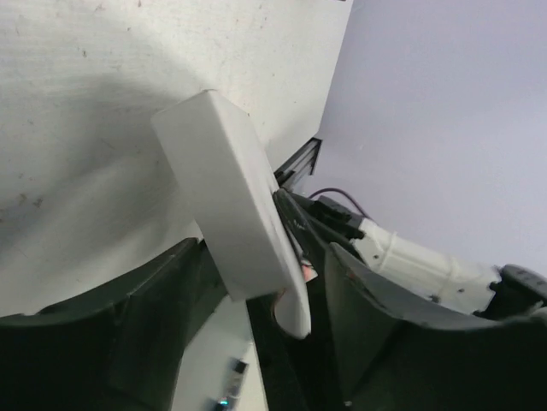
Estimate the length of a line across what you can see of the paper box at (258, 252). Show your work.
True span ≈ 13.0 cm
Endpoints: (189, 98), (297, 337)
Span in pixels = √((297 − 189)² + (337 − 98)²) = 262 px
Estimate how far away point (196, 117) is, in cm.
13.9
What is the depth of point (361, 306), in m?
0.083
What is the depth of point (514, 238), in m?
0.747
